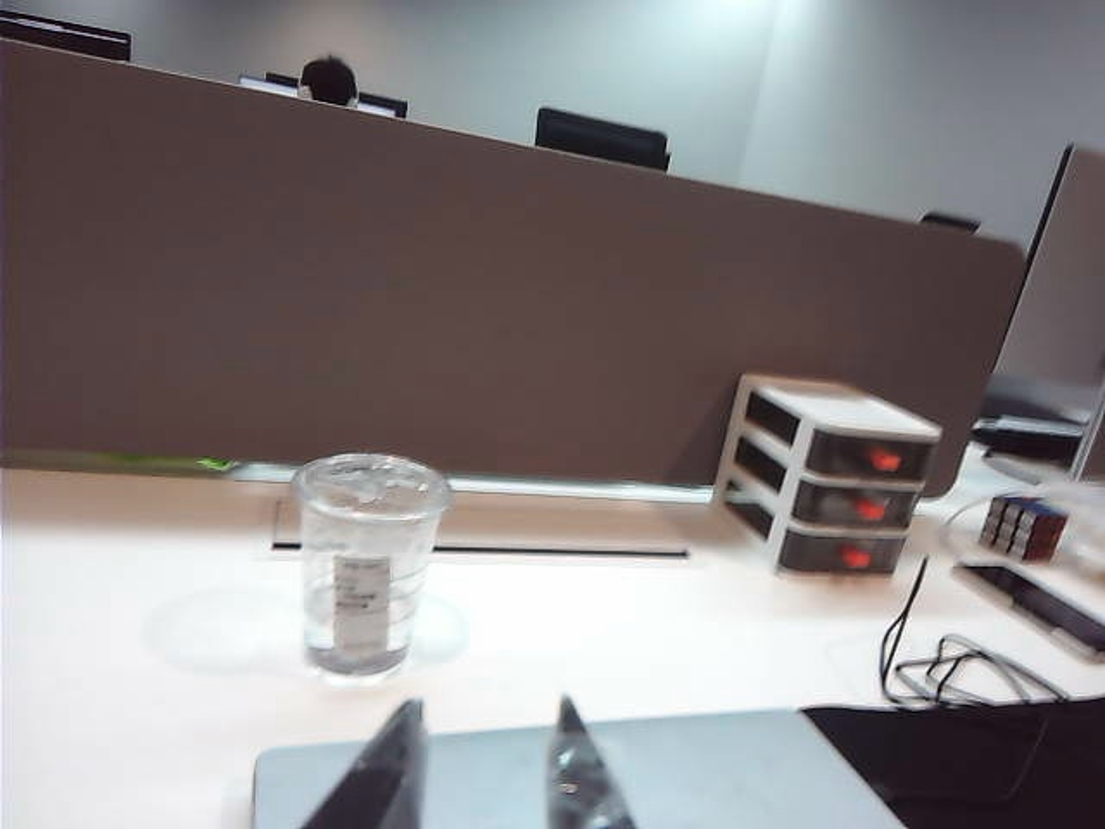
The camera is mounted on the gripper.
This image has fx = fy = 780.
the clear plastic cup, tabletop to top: 0.121 m
